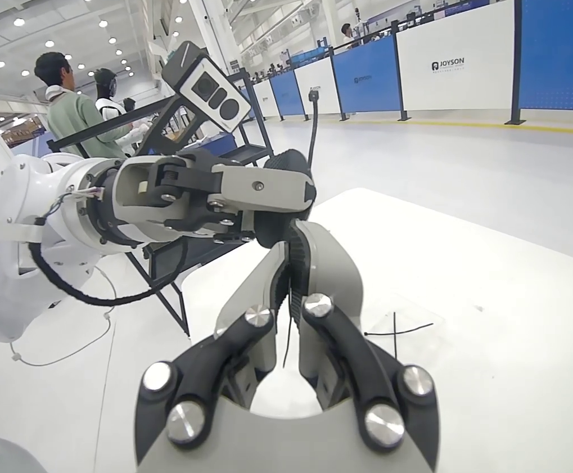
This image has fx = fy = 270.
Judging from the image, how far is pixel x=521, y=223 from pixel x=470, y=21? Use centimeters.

Close to 209.0 centimeters.

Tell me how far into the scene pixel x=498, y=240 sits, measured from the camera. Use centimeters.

That's 47.6 centimeters.

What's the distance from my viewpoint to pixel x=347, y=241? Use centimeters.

61.9 centimeters, roughly.

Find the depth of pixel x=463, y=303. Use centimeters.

Roughly 39.7 centimeters.

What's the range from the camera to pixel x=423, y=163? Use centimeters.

It's about 234.5 centimeters away.

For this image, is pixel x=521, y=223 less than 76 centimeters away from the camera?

no

